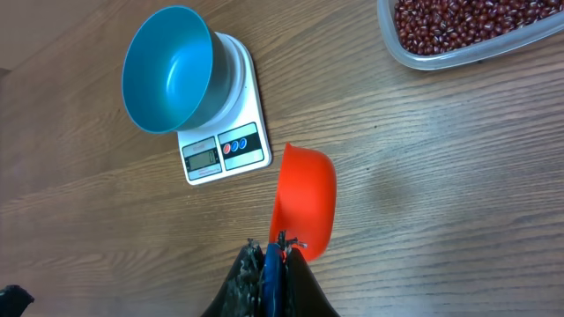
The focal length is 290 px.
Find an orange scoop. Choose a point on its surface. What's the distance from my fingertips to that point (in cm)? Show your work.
Where the fingertips would meet: at (278, 262), depth ≈ 9.5 cm
Orange scoop: at (306, 193), depth ≈ 13.3 cm
Forward = object depth − fingertip depth = 13.3 − 9.5 = 3.8 cm
Right of the fingertips ≈ 1.3 cm
Down from the fingertips ≈ -1.8 cm
Total distance = √(forward² + right² + down²) = √(3.8² + 1.3² + (-1.8)²) = 4.4 cm
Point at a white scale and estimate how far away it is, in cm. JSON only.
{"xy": [224, 146], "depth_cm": 41.8}
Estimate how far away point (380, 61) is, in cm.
34.4
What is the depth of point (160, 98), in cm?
43.8
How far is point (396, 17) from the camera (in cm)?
29.9
